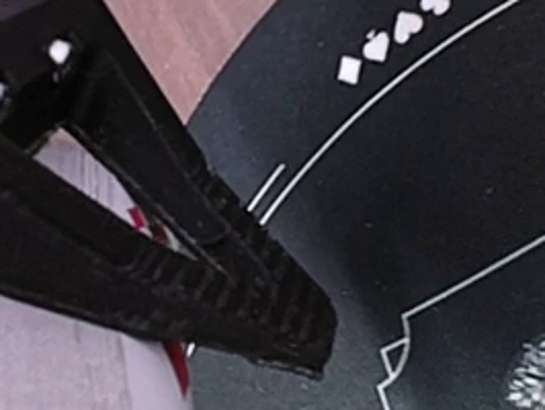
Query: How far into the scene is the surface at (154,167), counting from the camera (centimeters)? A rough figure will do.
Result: Estimated at 12cm.
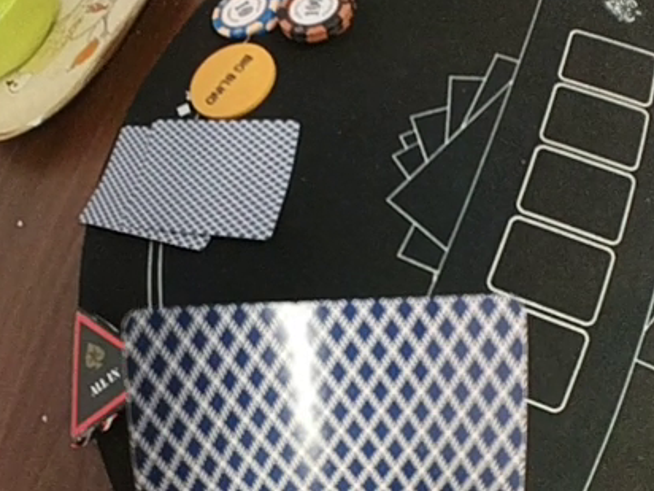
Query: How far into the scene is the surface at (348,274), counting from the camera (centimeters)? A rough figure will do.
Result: Estimated at 22cm.
